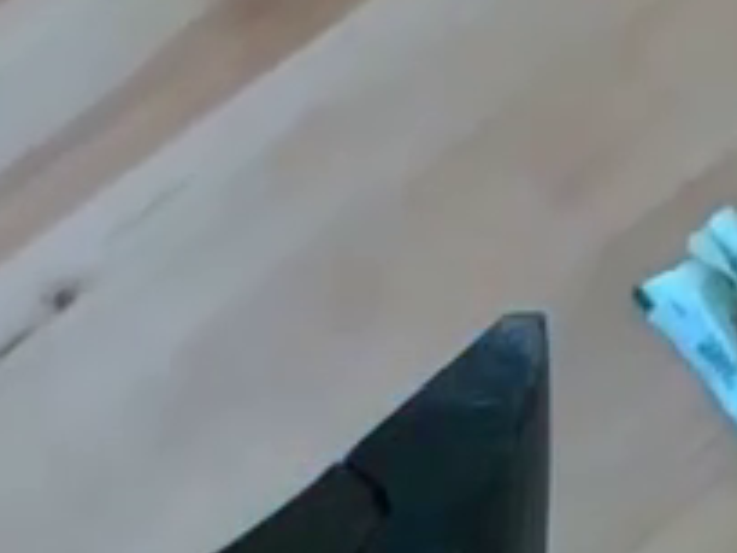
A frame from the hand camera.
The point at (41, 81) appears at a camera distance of 327 mm.
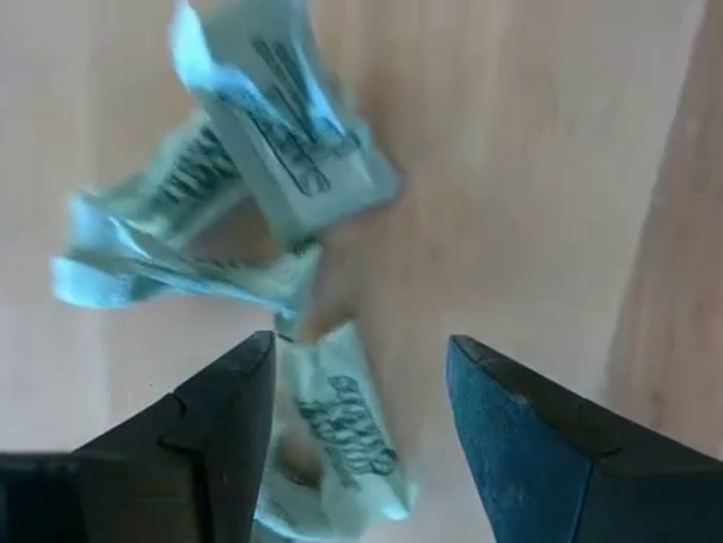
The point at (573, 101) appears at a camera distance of 118 mm.
